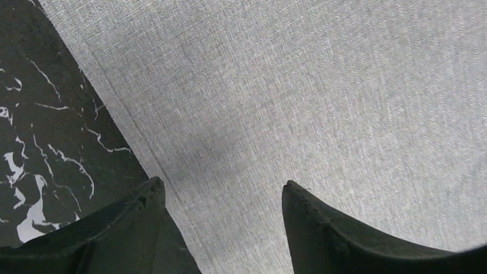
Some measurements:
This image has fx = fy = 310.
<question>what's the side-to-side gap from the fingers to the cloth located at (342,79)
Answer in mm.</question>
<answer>71 millimeters right</answer>
